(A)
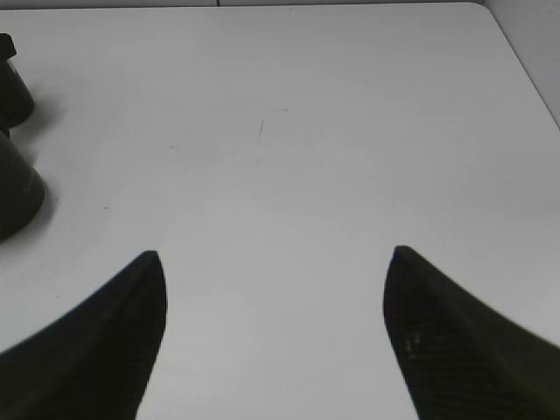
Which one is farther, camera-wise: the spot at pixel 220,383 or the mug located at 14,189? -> the mug located at 14,189
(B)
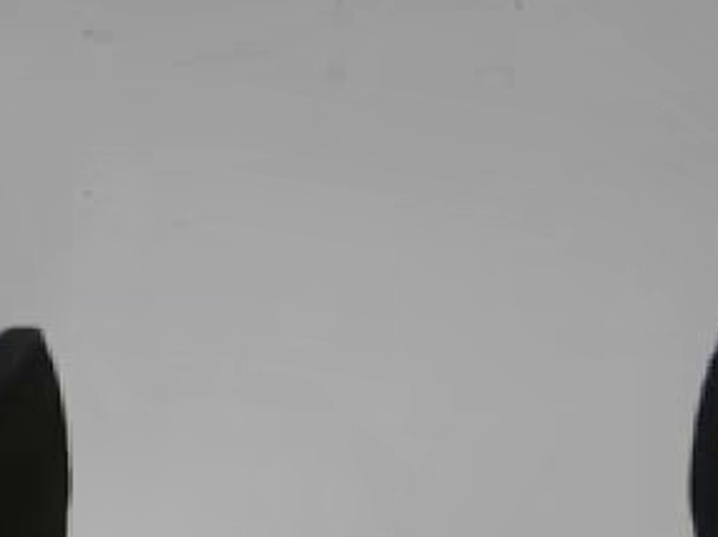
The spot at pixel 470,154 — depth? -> 412 mm
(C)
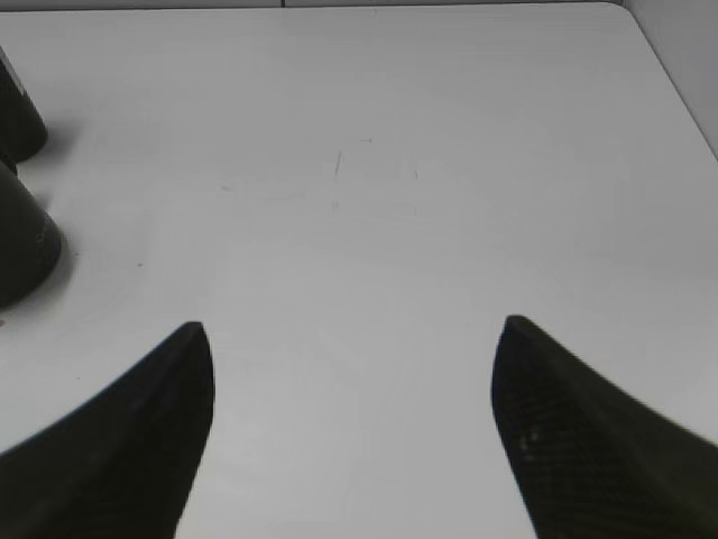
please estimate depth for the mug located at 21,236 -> 359 mm
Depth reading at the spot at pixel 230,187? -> 453 mm
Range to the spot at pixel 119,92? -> 534 mm
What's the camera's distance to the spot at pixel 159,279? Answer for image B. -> 390 mm
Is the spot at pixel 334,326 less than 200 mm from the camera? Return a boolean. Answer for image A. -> false
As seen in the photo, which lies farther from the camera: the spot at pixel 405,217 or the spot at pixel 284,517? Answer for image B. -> the spot at pixel 405,217
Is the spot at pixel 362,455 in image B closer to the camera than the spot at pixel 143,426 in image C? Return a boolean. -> false
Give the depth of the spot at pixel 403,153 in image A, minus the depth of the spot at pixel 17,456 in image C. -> 369 mm
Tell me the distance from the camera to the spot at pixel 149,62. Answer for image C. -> 564 mm
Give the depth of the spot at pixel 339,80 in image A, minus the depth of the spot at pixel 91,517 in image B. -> 169 mm
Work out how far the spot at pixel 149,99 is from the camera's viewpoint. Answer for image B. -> 432 mm
